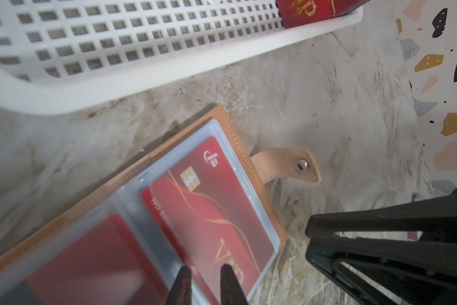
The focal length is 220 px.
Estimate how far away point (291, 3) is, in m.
0.179
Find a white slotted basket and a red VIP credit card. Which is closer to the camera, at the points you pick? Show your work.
White slotted basket: at (52, 34), depth ≈ 9.3 cm
Red VIP credit card: at (195, 201), depth ≈ 11.4 cm
Compare the depths: 9.3 < 11.4
Closer to the camera: white slotted basket
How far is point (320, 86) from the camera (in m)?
0.219
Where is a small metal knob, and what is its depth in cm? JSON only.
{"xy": [302, 166], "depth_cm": 12.6}
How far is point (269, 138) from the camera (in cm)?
16.7
